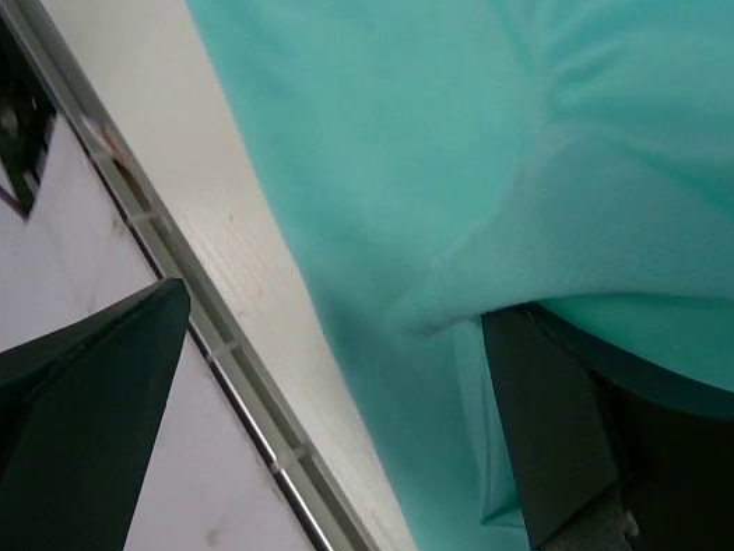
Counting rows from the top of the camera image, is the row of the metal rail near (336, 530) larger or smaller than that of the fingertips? larger
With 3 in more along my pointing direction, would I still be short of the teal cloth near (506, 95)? no
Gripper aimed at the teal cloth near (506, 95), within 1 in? no
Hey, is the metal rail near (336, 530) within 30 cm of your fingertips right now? yes
